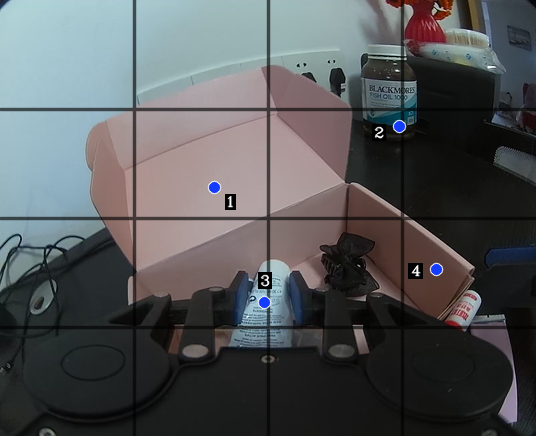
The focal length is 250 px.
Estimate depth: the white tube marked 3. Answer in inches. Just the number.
4.9
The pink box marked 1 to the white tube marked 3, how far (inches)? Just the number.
3.8
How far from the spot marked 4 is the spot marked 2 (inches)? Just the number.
12.0
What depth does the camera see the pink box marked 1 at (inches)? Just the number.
7.2
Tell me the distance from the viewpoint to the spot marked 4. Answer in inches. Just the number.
4.7
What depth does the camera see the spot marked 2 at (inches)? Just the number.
13.4
